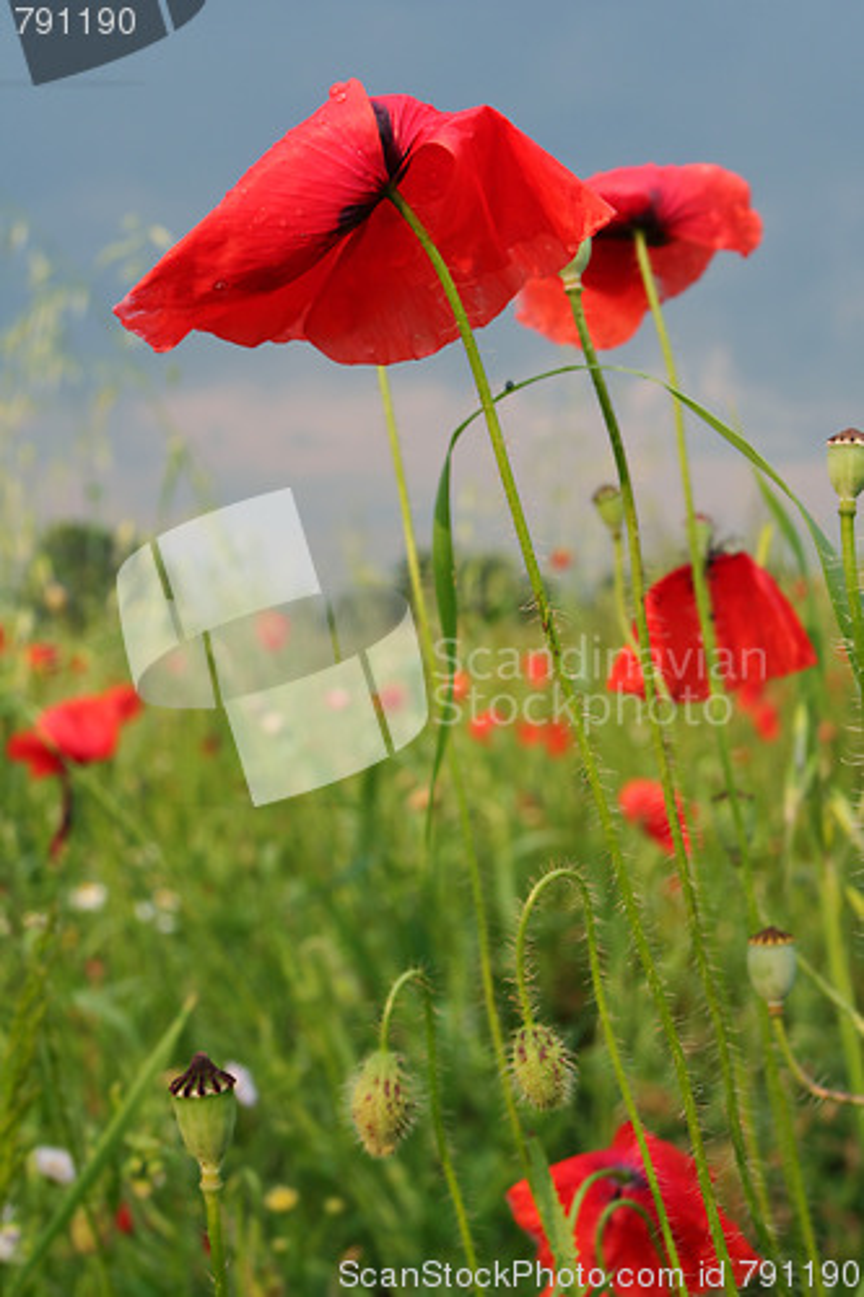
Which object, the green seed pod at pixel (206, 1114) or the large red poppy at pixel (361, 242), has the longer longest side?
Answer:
large red poppy
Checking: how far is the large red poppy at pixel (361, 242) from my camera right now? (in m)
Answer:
0.326
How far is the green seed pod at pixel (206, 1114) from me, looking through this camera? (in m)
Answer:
0.272
